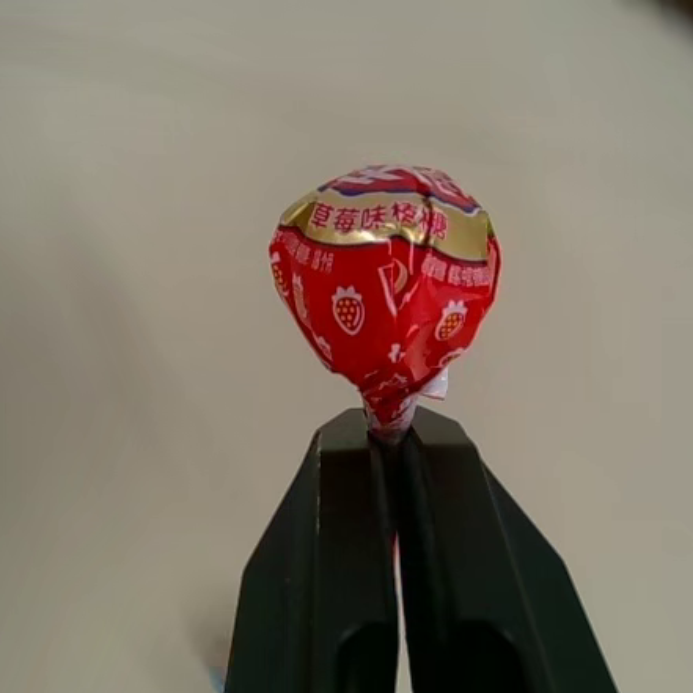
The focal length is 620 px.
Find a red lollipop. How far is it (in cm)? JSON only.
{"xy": [387, 291], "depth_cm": 7.5}
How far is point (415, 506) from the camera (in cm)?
7.4
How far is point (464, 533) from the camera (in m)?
0.068
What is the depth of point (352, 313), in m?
0.077
